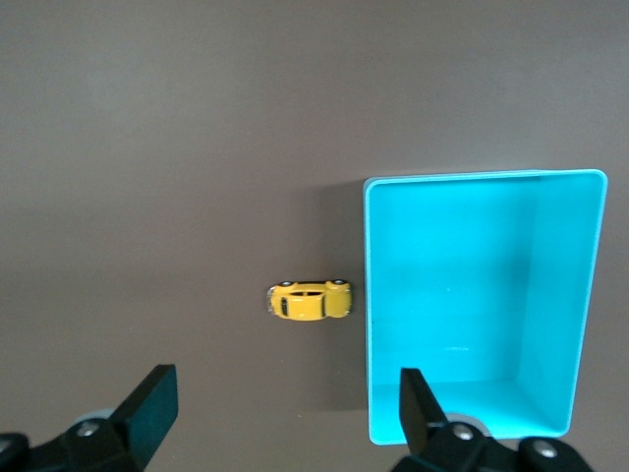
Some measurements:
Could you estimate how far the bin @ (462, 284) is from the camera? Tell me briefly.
Roughly 509 mm from the viewpoint.

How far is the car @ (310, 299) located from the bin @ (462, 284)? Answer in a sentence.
It comes to 207 mm.

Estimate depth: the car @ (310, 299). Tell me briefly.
Maybe 475 mm.

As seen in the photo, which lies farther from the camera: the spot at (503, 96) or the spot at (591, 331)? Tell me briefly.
the spot at (591, 331)

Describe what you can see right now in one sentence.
A small yellow toy car sits beside an empty bright blue bin on a plain grey-brown surface, with my two black gripper fingers at the bottom of the view.

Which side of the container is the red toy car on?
The toy car is yellow, not red, and it is to the left of the container.

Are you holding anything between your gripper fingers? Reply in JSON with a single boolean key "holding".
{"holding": false}

